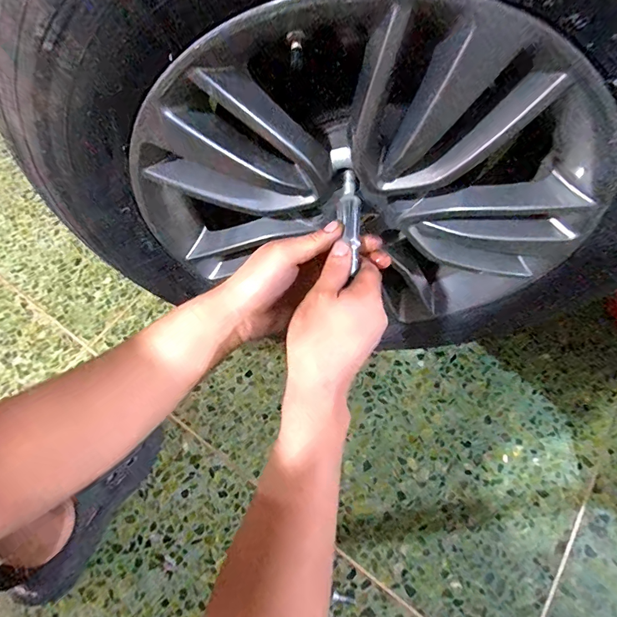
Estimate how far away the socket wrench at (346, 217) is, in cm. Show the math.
Edge pixels: (342, 146), (356, 273)
Actual span across the view ≈ 12.2 cm
Span in the image = sqrt((356 - 342)^2 + (273 - 146)^2) = 128 px
Focal length ≈ 400 px
Depth = focal length * actual span / span in the image = 400 * 12.2 / 128 = 38.1 cm
